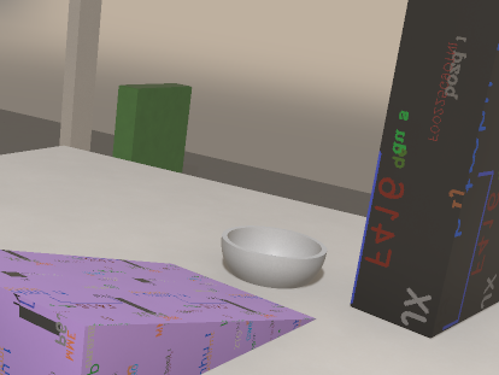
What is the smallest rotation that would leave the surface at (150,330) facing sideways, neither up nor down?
1 deg

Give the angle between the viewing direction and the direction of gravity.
78 deg

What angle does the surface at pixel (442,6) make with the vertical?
0 deg

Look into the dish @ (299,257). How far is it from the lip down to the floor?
0.014 m

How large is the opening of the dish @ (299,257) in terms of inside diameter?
0.048 m

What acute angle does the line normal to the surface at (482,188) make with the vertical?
90 deg

